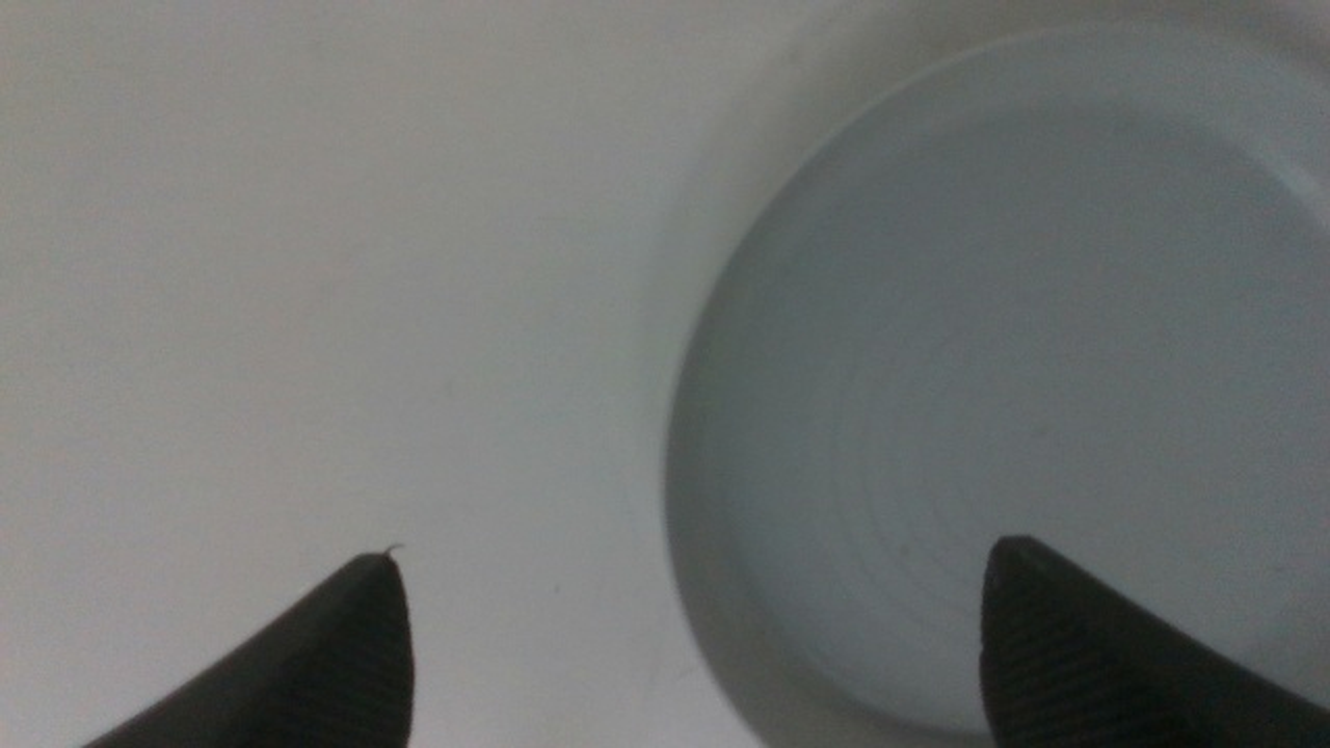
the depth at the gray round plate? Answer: 20.7 cm
